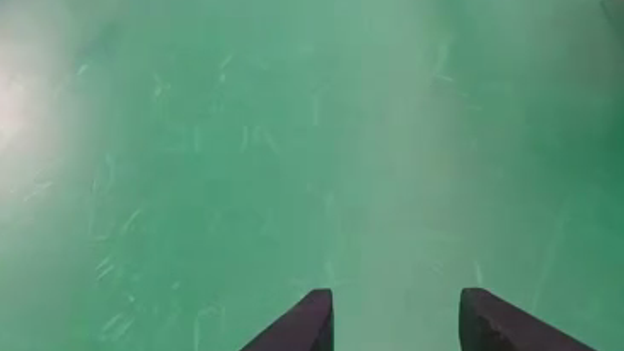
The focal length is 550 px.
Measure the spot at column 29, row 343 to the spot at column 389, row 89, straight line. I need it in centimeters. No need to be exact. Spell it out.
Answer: Twenty-three centimetres
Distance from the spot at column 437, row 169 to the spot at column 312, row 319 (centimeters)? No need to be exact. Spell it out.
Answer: Nineteen centimetres
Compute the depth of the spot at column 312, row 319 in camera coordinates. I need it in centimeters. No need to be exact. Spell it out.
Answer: Nine centimetres
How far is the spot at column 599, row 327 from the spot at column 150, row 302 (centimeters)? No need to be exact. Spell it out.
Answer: Twenty centimetres
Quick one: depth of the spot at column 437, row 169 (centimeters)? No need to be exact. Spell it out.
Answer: Twenty-seven centimetres
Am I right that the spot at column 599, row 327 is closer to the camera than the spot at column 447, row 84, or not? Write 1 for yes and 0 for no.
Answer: 1
